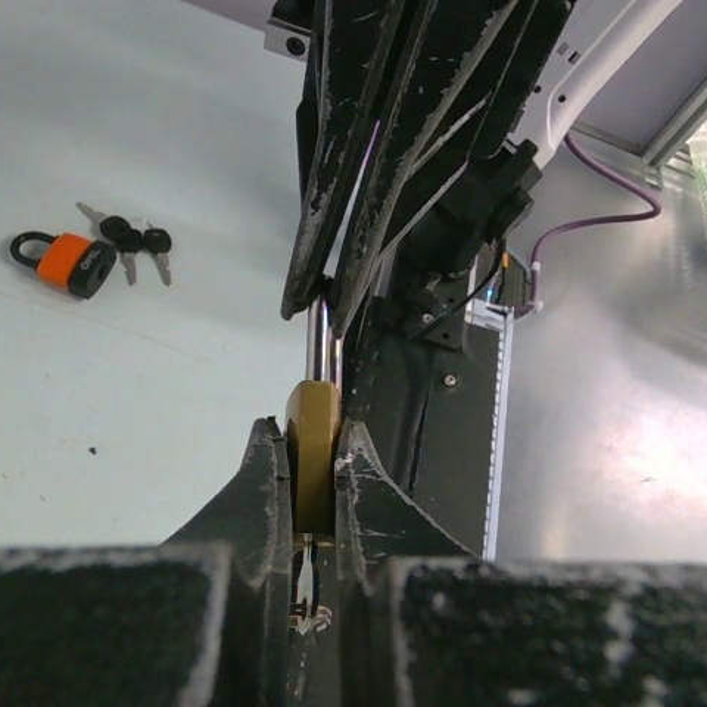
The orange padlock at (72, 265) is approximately 42 mm in width.
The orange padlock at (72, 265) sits 464 mm from the camera.
